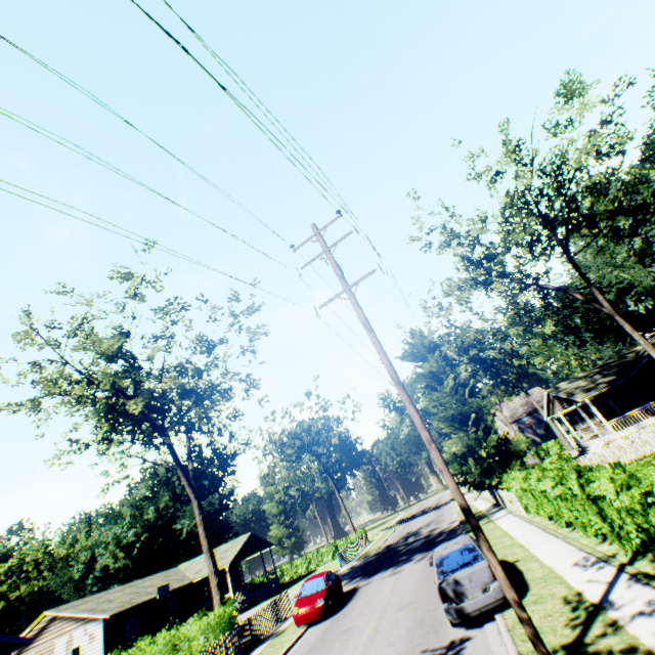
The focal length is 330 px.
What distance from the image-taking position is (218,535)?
5291 cm

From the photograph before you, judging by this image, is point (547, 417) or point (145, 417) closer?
point (145, 417)

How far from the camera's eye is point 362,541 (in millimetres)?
42344

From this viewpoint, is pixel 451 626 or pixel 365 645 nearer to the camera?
pixel 451 626

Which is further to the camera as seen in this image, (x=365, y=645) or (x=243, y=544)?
(x=243, y=544)

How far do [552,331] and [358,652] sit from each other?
181 ft

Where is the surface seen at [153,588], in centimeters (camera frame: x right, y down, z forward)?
(-1691, 2534, 3173)

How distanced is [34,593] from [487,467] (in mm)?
91904

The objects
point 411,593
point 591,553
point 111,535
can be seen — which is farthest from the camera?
point 111,535

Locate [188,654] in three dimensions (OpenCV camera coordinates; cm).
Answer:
(-678, 1599, 1602)

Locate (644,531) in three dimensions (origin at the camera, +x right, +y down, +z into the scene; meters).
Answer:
(7.20, 4.64, 7.45)

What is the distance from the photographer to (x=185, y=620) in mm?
32594

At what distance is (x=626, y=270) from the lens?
35406mm

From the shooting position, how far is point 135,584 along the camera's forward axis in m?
33.5

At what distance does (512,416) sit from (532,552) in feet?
201

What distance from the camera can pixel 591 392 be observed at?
2872cm

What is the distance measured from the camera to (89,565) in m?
47.7

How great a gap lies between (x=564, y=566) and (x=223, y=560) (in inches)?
1431

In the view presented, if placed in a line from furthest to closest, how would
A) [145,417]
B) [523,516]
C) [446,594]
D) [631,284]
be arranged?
[631,284] > [145,417] > [523,516] > [446,594]

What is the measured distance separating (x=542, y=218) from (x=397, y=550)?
93.8 feet

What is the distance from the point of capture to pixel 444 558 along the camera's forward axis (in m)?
10.1

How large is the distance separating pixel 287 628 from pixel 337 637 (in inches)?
254

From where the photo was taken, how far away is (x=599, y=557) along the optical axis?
9.16m
